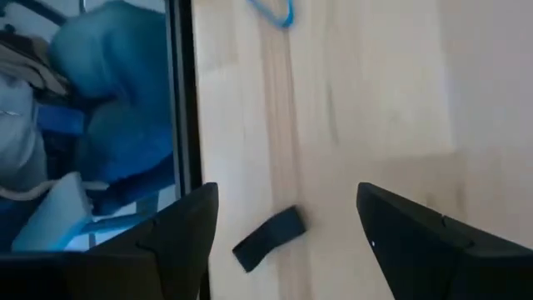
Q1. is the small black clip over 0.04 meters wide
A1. No.

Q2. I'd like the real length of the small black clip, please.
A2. The physical length of the small black clip comes to roughly 0.056 meters.

